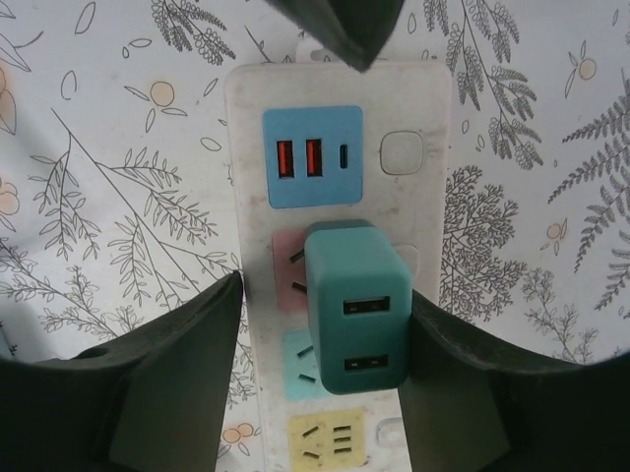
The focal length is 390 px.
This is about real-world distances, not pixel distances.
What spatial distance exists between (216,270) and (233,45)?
94 millimetres

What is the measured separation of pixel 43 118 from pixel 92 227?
4.5 centimetres

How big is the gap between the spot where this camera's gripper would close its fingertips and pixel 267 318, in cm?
2.2

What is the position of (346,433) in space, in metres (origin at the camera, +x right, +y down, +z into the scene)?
(0.013, 0.089, 0.173)

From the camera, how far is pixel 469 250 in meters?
0.19

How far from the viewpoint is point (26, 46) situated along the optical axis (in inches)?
5.50

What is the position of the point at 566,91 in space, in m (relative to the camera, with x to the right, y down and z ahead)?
(0.110, -0.063, 0.168)

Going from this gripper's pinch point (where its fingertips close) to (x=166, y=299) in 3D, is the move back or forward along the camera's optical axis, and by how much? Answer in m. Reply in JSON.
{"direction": "forward", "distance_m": 0.026}

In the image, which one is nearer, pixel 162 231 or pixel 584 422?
pixel 584 422

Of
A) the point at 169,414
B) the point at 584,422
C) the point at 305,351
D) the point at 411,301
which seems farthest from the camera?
the point at 305,351

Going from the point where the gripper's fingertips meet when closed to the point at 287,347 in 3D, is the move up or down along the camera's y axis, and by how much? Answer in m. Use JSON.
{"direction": "down", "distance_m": 0.027}

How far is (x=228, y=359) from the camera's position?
0.13m

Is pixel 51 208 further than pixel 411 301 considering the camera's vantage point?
Yes

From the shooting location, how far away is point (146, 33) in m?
0.14

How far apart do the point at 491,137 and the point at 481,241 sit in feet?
0.16

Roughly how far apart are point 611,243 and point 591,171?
0.138 ft

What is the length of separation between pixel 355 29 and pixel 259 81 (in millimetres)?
58

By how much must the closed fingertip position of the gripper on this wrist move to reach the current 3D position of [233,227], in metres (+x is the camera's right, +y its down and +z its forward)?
(-0.035, -0.022, 0.020)

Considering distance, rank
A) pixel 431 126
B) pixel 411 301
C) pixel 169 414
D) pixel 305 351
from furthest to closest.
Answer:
pixel 305 351
pixel 431 126
pixel 411 301
pixel 169 414

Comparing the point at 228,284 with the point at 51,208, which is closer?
the point at 228,284

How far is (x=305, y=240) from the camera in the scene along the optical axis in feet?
0.44

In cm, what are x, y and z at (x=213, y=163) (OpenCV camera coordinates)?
(-4.3, -2.9, 16.0)

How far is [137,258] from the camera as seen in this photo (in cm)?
16.8

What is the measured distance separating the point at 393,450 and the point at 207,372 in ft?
0.40

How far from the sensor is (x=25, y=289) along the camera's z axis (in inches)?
6.55

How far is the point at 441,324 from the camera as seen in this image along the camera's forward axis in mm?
95

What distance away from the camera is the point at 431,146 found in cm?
13.8
